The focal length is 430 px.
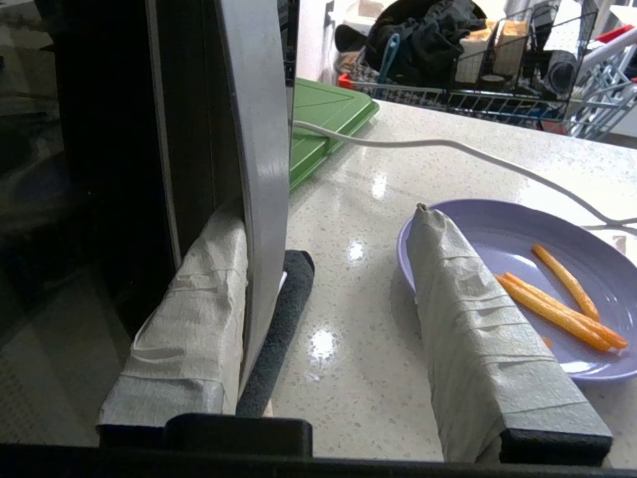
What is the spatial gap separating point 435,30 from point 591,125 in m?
0.377

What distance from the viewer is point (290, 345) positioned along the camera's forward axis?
0.280 meters

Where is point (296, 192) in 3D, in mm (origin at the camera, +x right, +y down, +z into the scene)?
(-21, -45, 413)

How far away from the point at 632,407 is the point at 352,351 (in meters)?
0.174

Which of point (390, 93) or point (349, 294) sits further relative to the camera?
point (390, 93)

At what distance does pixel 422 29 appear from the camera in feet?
2.861

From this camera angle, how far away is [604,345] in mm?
295

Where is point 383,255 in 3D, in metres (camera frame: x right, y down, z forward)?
(0.053, 0.013, 0.357)

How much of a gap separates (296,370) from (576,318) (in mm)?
200

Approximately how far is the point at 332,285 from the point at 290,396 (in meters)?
0.098

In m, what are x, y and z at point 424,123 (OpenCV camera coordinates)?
(0.137, -0.150, 0.564)

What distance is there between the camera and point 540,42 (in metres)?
0.849

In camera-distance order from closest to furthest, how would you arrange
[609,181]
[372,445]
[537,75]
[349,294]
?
[372,445] → [349,294] → [609,181] → [537,75]

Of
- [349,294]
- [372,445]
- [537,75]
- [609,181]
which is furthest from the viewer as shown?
[537,75]

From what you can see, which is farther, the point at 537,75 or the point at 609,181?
the point at 537,75

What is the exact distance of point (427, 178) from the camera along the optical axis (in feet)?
1.513

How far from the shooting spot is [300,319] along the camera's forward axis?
297 millimetres

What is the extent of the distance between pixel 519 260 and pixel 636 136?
1718mm

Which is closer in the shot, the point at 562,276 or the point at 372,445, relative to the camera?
the point at 372,445

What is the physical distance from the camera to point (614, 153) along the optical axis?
56.0 centimetres

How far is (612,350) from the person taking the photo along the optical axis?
0.298 metres

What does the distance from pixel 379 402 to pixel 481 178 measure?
0.309m

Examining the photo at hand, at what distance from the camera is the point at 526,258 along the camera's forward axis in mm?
368
